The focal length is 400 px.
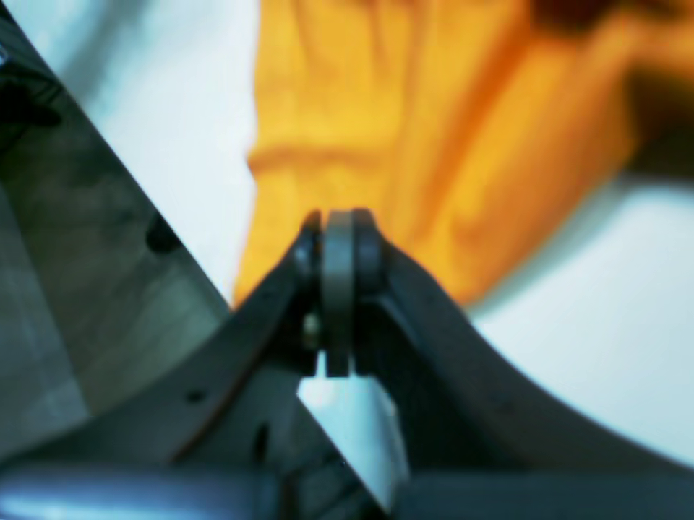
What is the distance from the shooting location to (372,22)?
162 millimetres

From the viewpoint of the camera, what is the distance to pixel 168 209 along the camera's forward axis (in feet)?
0.65

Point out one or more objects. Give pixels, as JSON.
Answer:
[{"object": "orange cloth", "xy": [403, 129]}]

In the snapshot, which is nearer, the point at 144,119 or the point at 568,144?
the point at 568,144

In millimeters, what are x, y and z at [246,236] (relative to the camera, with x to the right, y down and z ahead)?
(-43, -10, 170)

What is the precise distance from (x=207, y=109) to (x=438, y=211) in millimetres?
131

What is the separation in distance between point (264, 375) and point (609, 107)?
0.12m

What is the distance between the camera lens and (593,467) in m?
0.05

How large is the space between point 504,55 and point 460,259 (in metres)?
0.07

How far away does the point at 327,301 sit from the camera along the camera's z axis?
90 millimetres

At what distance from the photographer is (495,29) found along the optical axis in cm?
12.7

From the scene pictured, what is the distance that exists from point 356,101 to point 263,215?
0.196ft

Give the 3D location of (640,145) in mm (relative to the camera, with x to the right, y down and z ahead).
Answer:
(84, -33, 113)

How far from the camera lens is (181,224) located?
7.53 inches

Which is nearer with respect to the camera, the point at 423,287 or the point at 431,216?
the point at 423,287

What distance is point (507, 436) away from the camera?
0.168 ft

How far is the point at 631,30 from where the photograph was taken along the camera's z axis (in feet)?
0.35

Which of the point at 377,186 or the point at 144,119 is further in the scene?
the point at 144,119
